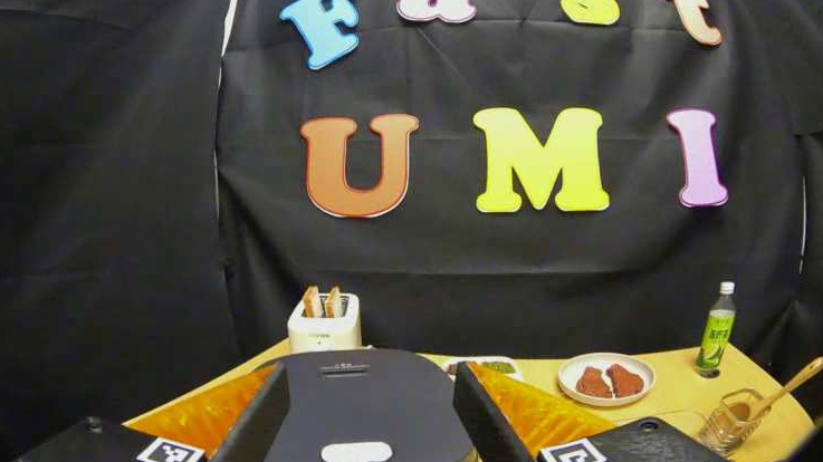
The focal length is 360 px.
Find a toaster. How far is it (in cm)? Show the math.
Pixel: (325, 323)
Endpoints: (287, 325), (359, 320)
Apparent span = sqrt((359 - 287)^2 + (325 - 320)^2) = 72 px
Actual span ≈ 12.0 cm
Distance from the camera = focal length * actual span / apparent span = 360 * 12.0 / 72 = 60.0 cm
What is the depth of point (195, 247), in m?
0.885
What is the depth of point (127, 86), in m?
0.689
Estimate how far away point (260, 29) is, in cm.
96.9
